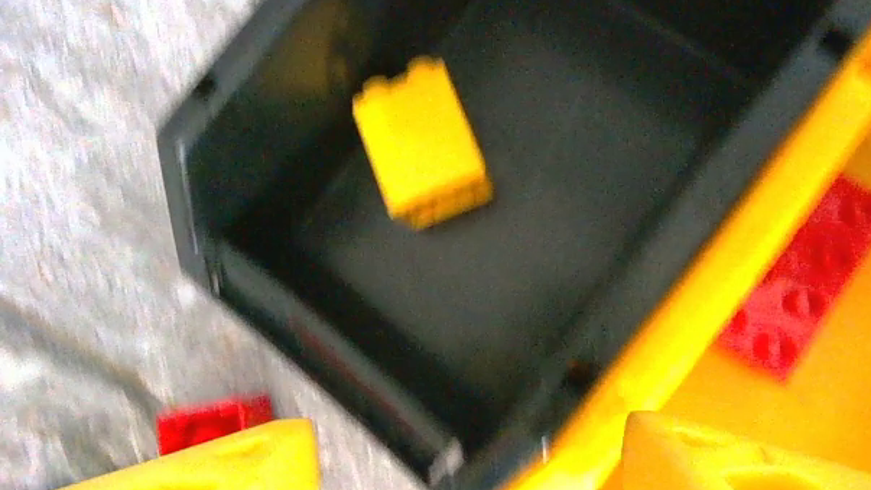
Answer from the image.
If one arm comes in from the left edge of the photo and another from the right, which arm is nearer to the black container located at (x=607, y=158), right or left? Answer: right
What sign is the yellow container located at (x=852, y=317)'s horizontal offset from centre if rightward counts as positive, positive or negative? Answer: positive
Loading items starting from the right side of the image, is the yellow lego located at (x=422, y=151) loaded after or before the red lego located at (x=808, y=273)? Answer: after
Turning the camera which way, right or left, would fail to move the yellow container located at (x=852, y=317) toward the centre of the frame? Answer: left
